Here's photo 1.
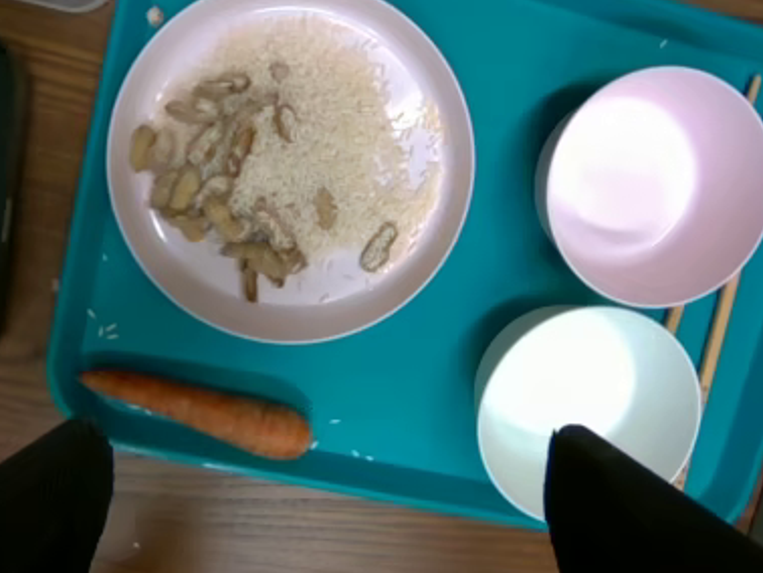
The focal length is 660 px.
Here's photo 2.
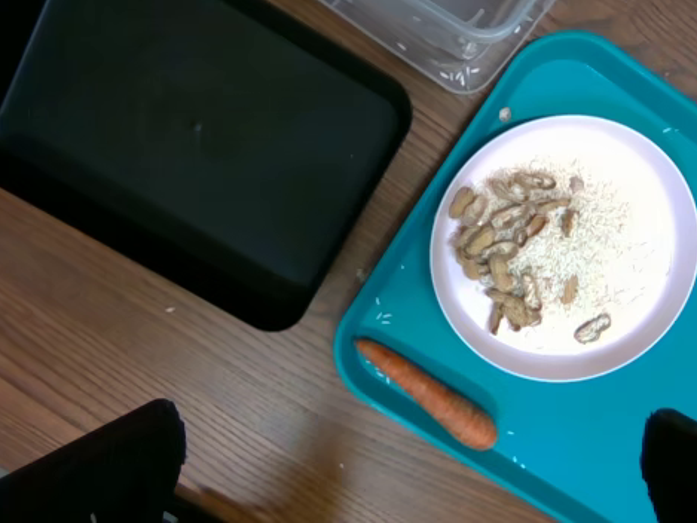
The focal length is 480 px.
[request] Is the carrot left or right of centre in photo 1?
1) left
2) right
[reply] 1
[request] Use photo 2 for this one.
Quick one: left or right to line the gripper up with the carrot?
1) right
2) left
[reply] 1
